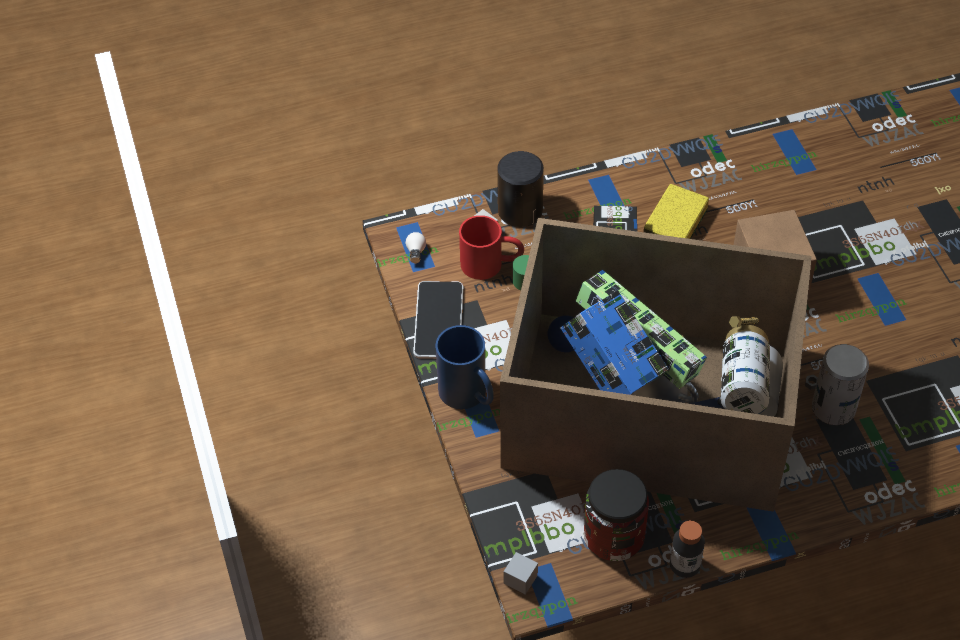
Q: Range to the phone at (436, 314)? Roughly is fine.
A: 2.6 meters
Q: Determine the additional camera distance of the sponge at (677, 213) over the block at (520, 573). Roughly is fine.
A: 0.4 meters
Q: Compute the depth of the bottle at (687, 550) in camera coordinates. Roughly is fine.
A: 2.3 meters
